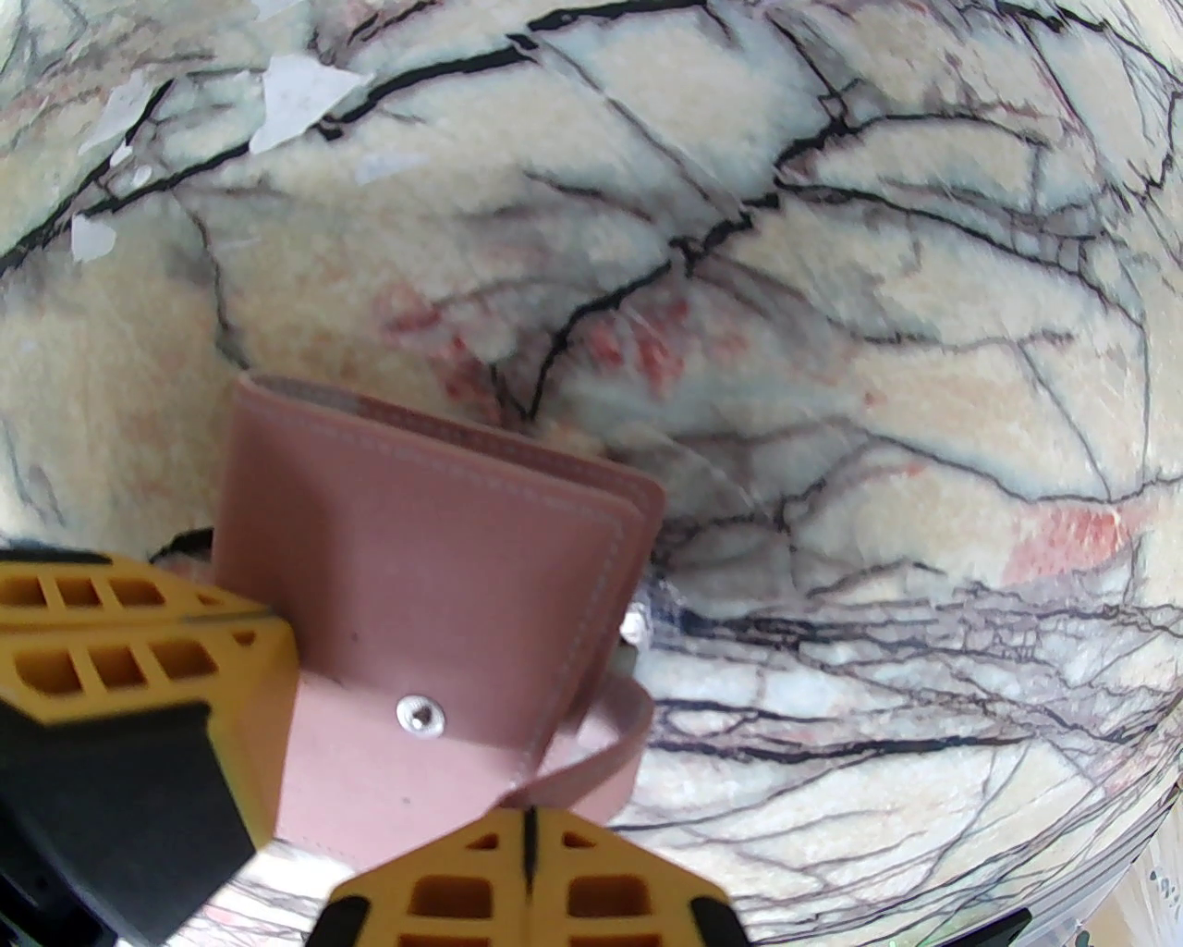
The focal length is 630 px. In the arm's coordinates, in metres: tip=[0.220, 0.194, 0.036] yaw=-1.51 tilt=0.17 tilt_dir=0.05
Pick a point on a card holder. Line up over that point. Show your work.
Card holder: pixel (454, 570)
Going straight down, the gripper lands at: (547, 777)
Offset right in the image ≈ -0.015 m
Offset up in the image ≈ 0.030 m
Image right, in the arm's axes = (cos(yaw), sin(yaw)) = (cos(-1.51), sin(-1.51)) = (0.061, -0.998)
Image up, in the arm's axes = (-sin(yaw), cos(yaw)) = (0.998, 0.061)
Move = offset right · image right + offset up · image up = -0.015 · (0.061, -0.998) + 0.030 · (0.998, 0.061) = (0.029, 0.017) m
New position = tip + move = (0.220, 0.194) + (0.029, 0.017) = (0.249, 0.211) m
Length of the move = √(0.029² + 0.017²) = 0.034 m
Already lined up (within 0.02 m)? 0.034 ≥ 0.02, so no
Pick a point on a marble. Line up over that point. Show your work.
Marble: pixel (844, 267)
Going straight down, the gripper lands at: (547, 777)
Offset right in the image ≈ 0.058 m
Offset up in the image ≈ 0.081 m
Image right, in the arm's axes = (cos(yaw), sin(yaw)) = (cos(-1.51), sin(-1.51)) = (0.061, -0.998)
Image up, in the arm's axes = (-sin(yaw), cos(yaw)) = (0.998, 0.061)
Move = offset right · image right + offset up · image up = 0.058 · (0.061, -0.998) + 0.081 · (0.998, 0.061) = (0.084, -0.053) m
New position = tip + move = (0.220, 0.194) + (0.084, -0.053) = (0.304, 0.141) m
Length of the move = √(0.084² + (-0.053)²) = 0.099 m
Already lined up (within 0.02 m)? 0.099 ≥ 0.02, so no
